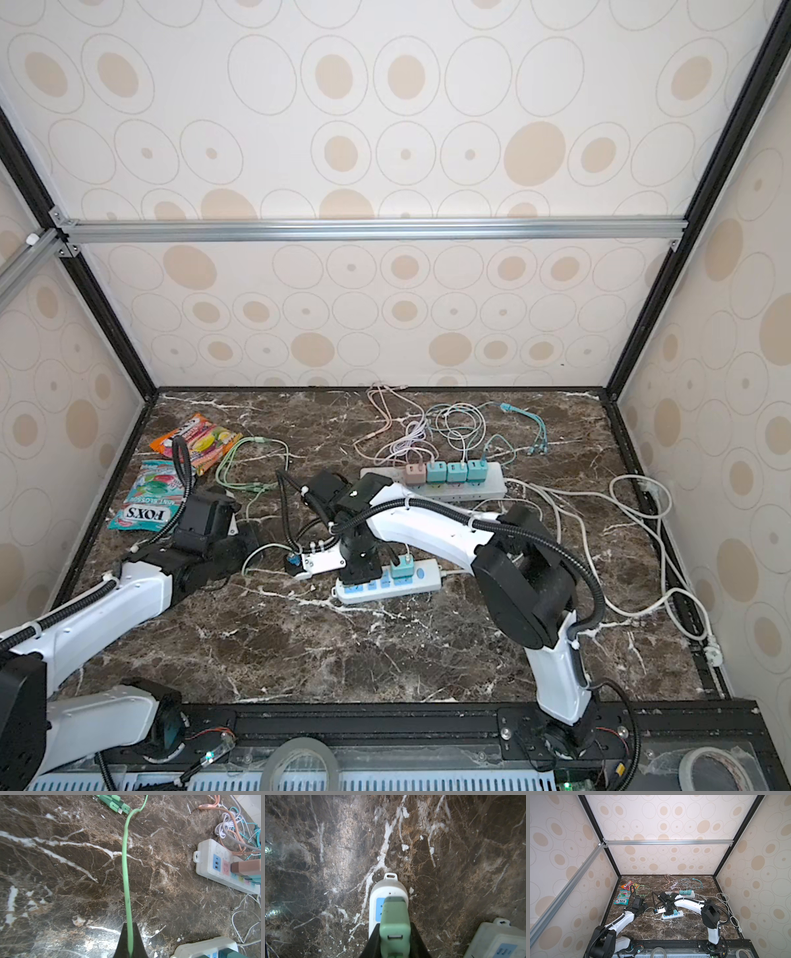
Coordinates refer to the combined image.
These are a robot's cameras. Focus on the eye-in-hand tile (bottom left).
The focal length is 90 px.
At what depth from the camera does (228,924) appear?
27.9cm

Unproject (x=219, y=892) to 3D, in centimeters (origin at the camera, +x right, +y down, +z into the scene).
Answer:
(26.7, 4.6, 26.9)

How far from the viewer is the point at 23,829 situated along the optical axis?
0.357 feet

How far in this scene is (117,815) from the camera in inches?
6.15

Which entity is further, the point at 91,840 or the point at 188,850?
the point at 188,850

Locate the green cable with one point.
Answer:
[125,865]

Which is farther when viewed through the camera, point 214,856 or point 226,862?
point 226,862

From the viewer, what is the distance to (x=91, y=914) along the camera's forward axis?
132 mm

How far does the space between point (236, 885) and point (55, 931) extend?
16.71 inches

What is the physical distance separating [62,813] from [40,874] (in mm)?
81

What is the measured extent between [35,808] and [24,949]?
0.159 metres

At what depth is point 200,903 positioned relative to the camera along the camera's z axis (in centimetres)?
23.0

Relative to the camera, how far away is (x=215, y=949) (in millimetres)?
195

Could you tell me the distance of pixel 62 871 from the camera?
121 millimetres

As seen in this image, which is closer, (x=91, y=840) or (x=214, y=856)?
(x=91, y=840)

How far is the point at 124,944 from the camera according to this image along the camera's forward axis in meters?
0.066

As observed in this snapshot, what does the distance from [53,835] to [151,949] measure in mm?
230

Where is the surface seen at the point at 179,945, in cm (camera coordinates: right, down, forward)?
(10.6, 13.9, 19.5)
